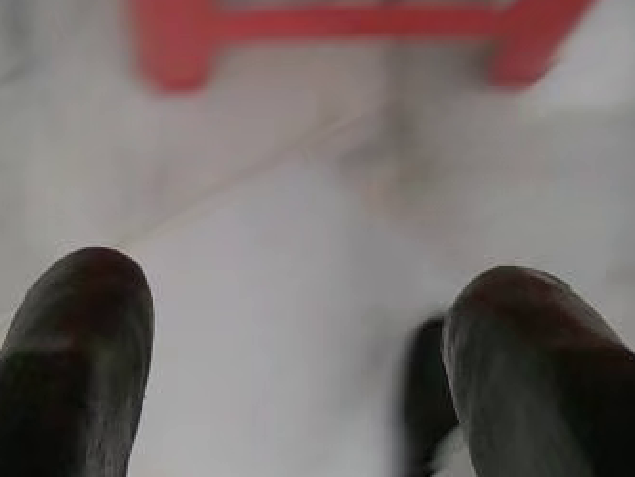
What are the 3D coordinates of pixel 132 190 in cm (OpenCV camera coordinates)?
(-16.0, -4.1, 65.9)

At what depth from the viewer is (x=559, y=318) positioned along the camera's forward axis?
0.285 ft

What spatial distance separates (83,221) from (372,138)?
258mm

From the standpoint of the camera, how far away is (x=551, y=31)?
0.603 metres

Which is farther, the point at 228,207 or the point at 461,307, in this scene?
the point at 228,207

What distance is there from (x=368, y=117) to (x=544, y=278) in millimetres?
582

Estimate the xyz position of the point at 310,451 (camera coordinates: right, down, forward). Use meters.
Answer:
(-0.007, 0.179, 0.650)

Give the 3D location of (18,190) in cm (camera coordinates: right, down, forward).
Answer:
(-25.9, -4.2, 65.2)

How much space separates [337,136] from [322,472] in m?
0.285

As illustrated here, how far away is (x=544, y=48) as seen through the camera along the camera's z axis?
2.082 feet

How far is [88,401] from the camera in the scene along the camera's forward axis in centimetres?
6.7

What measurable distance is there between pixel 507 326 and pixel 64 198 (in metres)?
0.616

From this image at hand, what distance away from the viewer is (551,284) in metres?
0.105

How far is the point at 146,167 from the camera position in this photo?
0.661 meters

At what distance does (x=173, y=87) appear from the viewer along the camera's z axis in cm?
66.2

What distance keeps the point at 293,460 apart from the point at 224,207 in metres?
0.222

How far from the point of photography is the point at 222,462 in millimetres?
645

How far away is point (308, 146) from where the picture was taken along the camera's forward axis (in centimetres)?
67.4

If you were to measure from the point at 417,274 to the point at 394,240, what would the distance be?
0.115 feet
